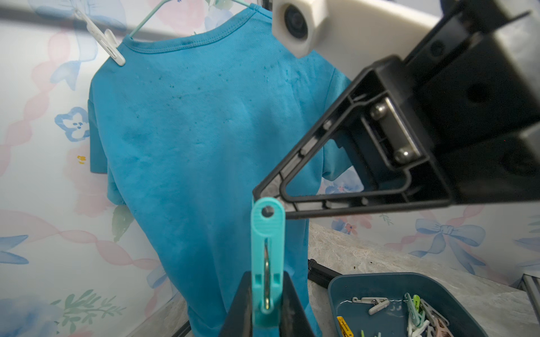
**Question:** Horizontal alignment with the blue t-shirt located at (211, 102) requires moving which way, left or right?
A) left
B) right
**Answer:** A)

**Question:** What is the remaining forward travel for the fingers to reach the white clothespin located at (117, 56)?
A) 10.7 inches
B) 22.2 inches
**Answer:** A)

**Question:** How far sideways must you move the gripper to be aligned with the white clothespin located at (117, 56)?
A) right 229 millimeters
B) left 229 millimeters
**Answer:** B)

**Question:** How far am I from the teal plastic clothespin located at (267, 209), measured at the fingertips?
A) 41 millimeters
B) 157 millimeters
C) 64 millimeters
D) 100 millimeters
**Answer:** A)

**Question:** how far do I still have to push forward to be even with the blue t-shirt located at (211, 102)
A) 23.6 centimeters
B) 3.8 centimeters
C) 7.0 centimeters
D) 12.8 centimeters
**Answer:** A)

